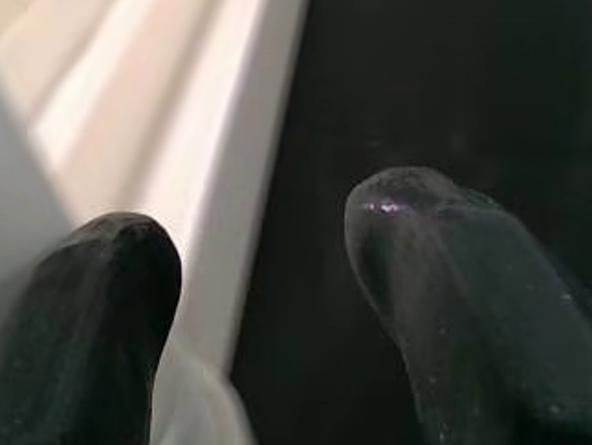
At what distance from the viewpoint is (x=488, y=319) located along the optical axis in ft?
0.218

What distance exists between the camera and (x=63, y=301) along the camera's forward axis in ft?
0.229

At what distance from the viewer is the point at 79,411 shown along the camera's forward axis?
0.202ft

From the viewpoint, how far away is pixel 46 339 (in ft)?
0.217

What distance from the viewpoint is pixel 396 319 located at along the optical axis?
91 millimetres

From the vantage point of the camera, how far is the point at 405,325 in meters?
0.086

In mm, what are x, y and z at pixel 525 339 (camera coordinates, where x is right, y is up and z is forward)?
(18, -9, 65)

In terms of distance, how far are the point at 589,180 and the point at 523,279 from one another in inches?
6.51

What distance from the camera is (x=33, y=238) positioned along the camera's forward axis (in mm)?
86

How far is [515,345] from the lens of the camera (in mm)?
65

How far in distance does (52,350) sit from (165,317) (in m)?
0.021

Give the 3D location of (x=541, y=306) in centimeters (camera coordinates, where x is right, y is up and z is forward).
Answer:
(2.1, -0.7, 6.7)

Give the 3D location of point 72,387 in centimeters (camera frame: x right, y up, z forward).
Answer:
(-1.9, -1.4, 6.3)

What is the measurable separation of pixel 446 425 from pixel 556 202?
15.3 centimetres

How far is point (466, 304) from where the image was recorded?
0.223ft
